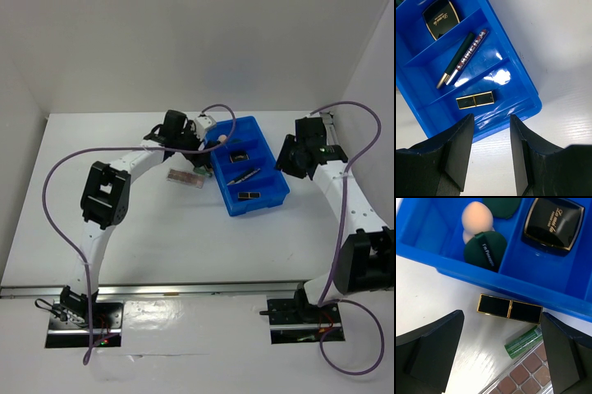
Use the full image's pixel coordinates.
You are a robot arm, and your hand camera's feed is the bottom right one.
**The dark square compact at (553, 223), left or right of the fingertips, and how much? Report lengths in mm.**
61 right

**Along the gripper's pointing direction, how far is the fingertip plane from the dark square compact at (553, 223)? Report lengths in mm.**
111

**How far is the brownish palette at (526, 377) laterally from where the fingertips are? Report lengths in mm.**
29 right

